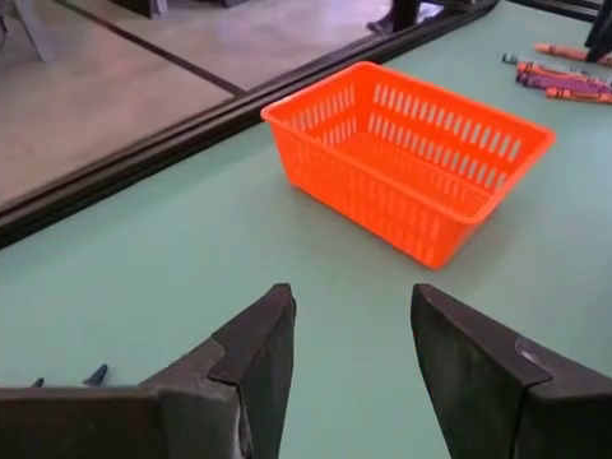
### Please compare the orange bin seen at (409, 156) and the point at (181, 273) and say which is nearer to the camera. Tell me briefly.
The closer one is the point at (181, 273).

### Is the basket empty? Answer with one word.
Yes

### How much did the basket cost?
I can't tell the basket's price from this photo.

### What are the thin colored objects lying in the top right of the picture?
They are crayons.

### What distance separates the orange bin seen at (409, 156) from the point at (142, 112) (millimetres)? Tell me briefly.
roughly 1612 mm

